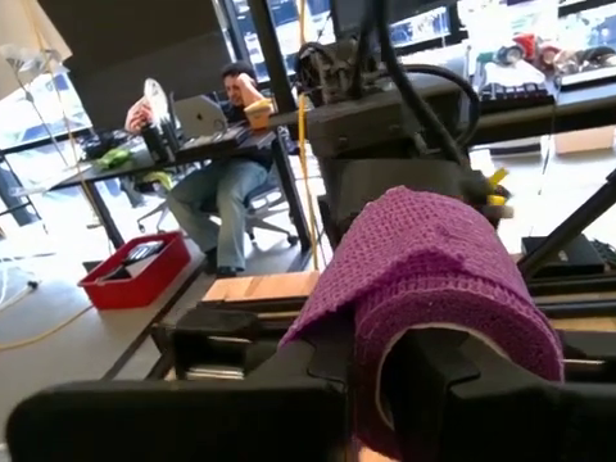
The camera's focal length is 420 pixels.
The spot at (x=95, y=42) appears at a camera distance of 322 centimeters.
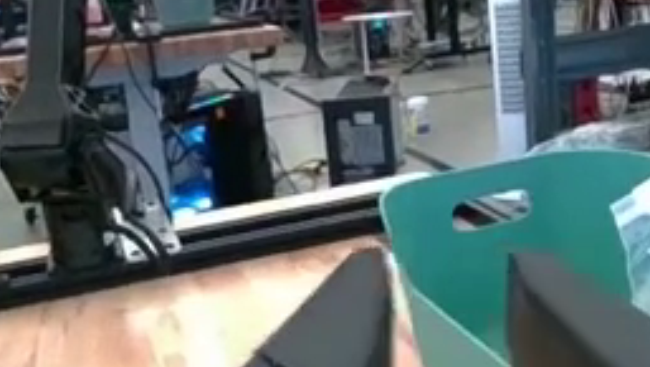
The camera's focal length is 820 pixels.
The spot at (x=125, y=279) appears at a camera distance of 75 centimeters.
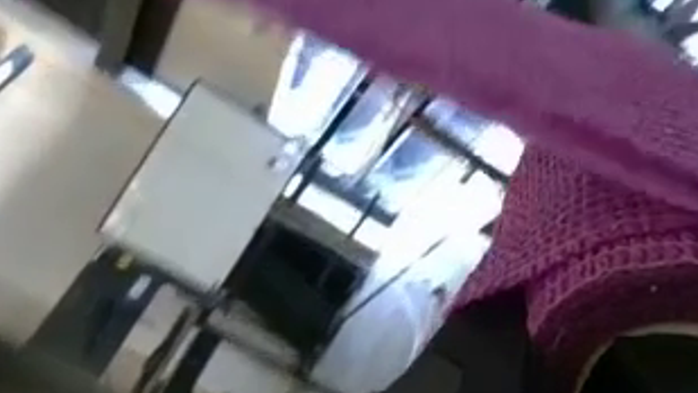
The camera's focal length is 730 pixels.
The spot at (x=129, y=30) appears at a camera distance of 455 centimeters.
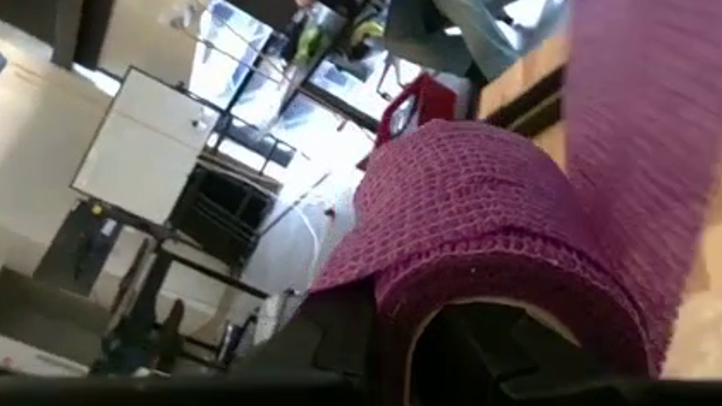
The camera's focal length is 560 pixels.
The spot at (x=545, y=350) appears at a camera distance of 6 centimeters.
